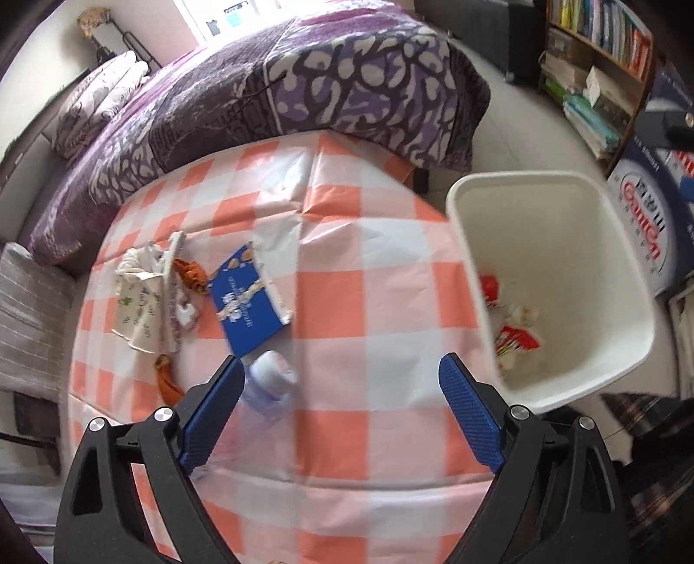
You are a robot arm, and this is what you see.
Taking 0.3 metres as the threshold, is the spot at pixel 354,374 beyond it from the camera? no
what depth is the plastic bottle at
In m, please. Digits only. 0.164
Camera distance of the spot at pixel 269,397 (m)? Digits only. 0.165
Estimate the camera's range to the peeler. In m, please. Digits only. not found
